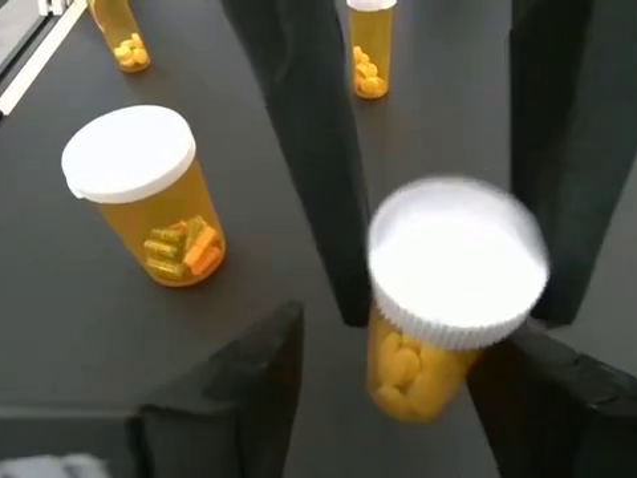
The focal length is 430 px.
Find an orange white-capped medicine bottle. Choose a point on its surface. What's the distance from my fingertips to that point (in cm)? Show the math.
Where the fingertips would meet: at (378, 314), depth ≈ 10.9 cm
Orange white-capped medicine bottle: at (130, 166), depth ≈ 14.7 cm
Ahead = object depth − fingertip depth = 14.7 − 10.9 = 3.8 cm
Right of the fingertips ≈ -8.2 cm
Down from the fingertips ≈ -4.4 cm
Total distance = √(ahead² + right² + down²) = √(3.8² + (-8.2)² + (-4.4)²) = 10.1 cm
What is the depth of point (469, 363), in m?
0.077
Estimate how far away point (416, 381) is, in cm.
7.8
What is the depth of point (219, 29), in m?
0.327
